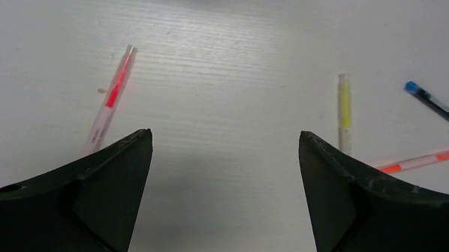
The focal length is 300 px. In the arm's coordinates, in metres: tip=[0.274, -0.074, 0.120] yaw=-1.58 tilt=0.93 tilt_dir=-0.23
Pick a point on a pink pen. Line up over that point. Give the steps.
Pink pen: at (107, 109)
Going straight down, the gripper lands at: (192, 126)
Gap right in the picture ≈ -0.069 m
Gap up in the picture ≈ 0.013 m
Picture right, in the arm's axes = (cos(yaw), sin(yaw)) = (cos(-1.58), sin(-1.58)) = (-0.009, -1.000)
Picture up, in the arm's axes = (-sin(yaw), cos(yaw)) = (1.000, -0.009)
Move = gap right * picture right + gap up * picture up = -0.069 * (-0.009, -1.000) + 0.013 * (1.000, -0.009) = (0.014, 0.069) m
Target = tip + move = (0.274, -0.074) + (0.014, 0.069) = (0.288, -0.005) m
Length of the move = sqrt(0.014^2 + 0.069^2) = 0.070 m
Lined up before moving (within 0.02 m)? 0.070 >= 0.02, so no
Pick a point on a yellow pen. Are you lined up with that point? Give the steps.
Yellow pen: at (344, 82)
Going straight down, the gripper lands at: (192, 126)
Gap right in the picture ≈ 0.151 m
Gap up in the picture ≈ 0.040 m
Picture right, in the arm's axes = (cos(yaw), sin(yaw)) = (cos(-1.58), sin(-1.58)) = (-0.009, -1.000)
Picture up, in the arm's axes = (-sin(yaw), cos(yaw)) = (1.000, -0.009)
Move = gap right * picture right + gap up * picture up = 0.151 * (-0.009, -1.000) + 0.040 * (1.000, -0.009) = (0.039, -0.151) m
Target = tip + move = (0.274, -0.074) + (0.039, -0.151) = (0.313, -0.225) m
Length of the move = sqrt(0.039^2 + (-0.151)^2) = 0.156 m
Lined up (within 0.02 m)? 0.156 >= 0.02, so no
